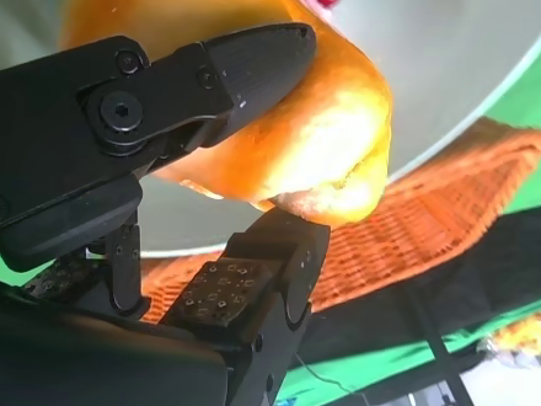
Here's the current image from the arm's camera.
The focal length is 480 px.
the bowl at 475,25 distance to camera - 19 centimeters.
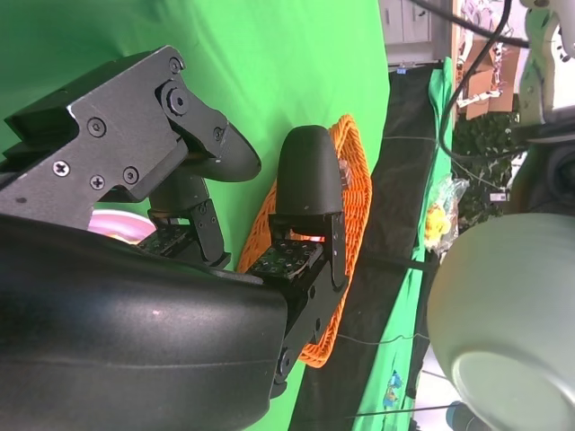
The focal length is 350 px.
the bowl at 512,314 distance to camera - 23 centimeters.
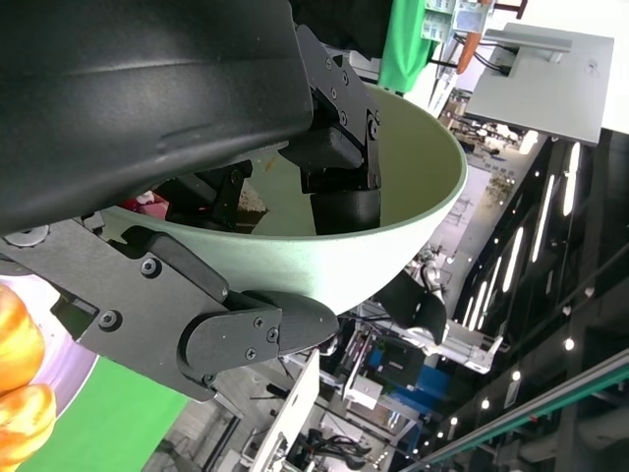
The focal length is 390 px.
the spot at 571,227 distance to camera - 539 centimeters.
